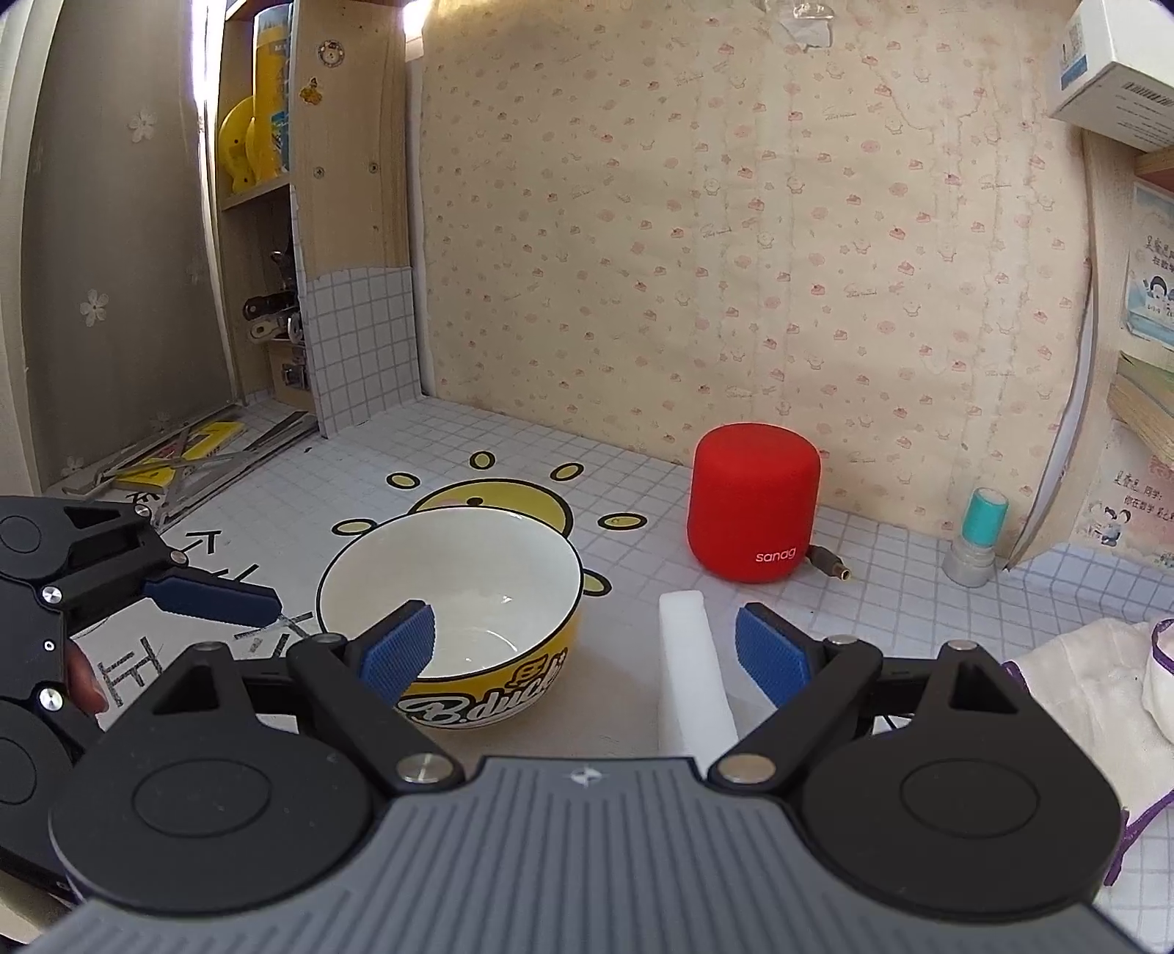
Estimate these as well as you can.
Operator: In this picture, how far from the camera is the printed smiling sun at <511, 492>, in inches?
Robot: about 16.4 inches
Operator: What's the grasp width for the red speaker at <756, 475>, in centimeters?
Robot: about 7.4 centimeters
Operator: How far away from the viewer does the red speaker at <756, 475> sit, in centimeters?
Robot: about 28.7 centimeters
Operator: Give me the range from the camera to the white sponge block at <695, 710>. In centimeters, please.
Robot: about 17.0 centimeters
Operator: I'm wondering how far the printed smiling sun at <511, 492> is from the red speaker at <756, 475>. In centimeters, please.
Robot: about 19.8 centimeters
